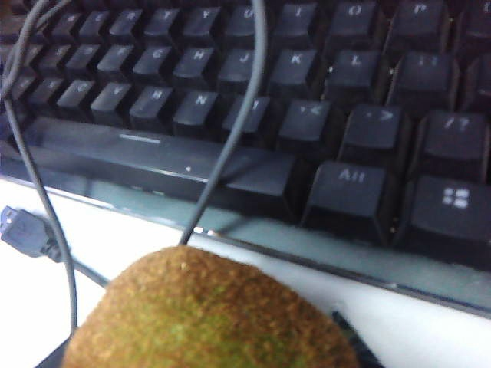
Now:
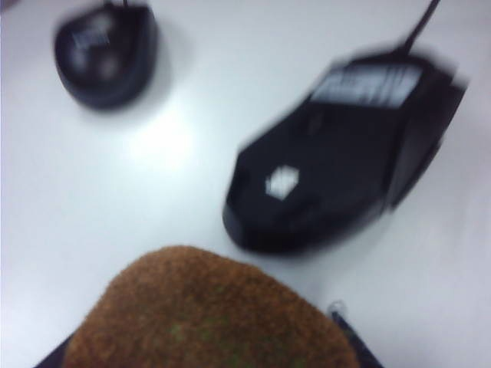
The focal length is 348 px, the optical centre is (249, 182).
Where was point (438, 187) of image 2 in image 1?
out of view
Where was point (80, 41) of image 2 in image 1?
out of view
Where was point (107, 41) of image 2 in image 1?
out of view
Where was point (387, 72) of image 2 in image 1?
out of view
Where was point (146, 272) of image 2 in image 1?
on the gripper
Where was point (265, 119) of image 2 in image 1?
out of view
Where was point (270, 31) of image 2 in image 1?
out of view
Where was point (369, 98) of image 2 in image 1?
out of view
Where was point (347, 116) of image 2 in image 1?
out of view
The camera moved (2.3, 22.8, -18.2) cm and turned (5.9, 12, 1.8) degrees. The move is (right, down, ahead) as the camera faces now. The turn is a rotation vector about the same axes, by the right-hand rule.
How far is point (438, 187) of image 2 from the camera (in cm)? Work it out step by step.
In image 1: out of view, so can't triangulate
Depth ≈ 15.6 cm
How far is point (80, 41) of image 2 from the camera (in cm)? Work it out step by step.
In image 1: out of view, so can't triangulate
Depth ≈ 19.9 cm
